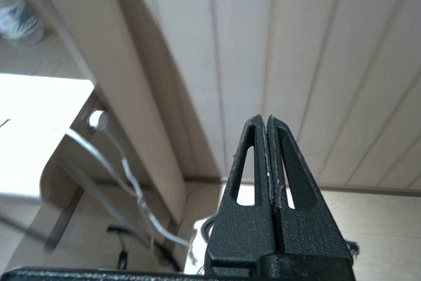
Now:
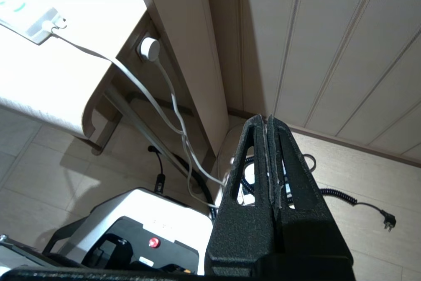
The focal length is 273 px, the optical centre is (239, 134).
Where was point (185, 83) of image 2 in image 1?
[135, 150]
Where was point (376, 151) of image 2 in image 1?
[325, 186]
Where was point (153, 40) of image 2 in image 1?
[101, 112]
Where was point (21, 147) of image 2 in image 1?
out of view
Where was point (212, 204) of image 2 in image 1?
[182, 272]
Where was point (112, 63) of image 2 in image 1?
[65, 133]
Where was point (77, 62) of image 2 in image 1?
[33, 138]
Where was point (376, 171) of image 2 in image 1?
[330, 204]
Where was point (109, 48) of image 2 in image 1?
[62, 123]
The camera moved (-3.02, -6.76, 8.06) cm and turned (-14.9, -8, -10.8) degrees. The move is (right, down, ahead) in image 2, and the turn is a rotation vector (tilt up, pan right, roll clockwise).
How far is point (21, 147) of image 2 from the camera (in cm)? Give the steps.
In image 1: out of view, so can't triangulate
Estimated depth ~ 131.7 cm
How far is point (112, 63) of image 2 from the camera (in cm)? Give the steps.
In image 1: (65, 133)
Lens distortion: small
Without the rotation = (65, 133) rotated by (14.9, 8, 10.8) degrees = (117, 35)
Disparity in y = 35 - 63 = -28 px
Pixels from centre = 35 - 134 = -99 px
Depth = (focal length * move down - pixels from centre * move ahead) / disparity = (273 * (-6.76) - (-99) * 8.06) / (-28) = (-1845.48 - (-797.94)) / (-28) = -1047.54 / (-28) = 37.4 cm
